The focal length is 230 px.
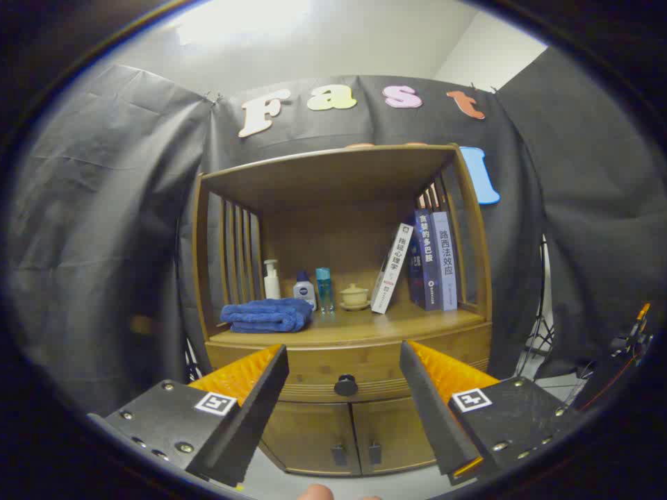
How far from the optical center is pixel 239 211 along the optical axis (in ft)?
2.016

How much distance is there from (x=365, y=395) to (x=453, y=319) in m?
0.235

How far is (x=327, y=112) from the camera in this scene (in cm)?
80.0

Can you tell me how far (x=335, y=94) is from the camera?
812 mm

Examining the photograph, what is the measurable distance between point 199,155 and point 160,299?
68.1cm

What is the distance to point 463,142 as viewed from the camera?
776 millimetres

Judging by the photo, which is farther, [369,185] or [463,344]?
[369,185]

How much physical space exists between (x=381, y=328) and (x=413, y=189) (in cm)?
46.4

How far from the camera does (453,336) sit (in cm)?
32.4

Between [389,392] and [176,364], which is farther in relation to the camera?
[176,364]

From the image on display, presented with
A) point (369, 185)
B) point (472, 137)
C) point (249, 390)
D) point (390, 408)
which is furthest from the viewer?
point (472, 137)

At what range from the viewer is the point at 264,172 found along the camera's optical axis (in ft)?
1.501

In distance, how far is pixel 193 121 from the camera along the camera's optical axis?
29.37 inches

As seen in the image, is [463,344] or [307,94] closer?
[463,344]

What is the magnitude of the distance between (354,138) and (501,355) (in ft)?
4.128

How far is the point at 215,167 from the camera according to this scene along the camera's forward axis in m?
0.789

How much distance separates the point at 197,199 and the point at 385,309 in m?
0.516

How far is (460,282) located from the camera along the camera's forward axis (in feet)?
1.465

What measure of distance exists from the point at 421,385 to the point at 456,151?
18.99 inches

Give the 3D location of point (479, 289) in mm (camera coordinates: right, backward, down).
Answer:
(272, -356, 83)

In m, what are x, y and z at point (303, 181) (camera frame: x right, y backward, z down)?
(-0.075, -0.530, -0.191)

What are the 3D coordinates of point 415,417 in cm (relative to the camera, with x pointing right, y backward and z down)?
(15.5, -30.8, 37.7)

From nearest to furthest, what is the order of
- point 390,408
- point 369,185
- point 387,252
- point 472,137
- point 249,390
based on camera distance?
point 249,390, point 390,408, point 369,185, point 387,252, point 472,137
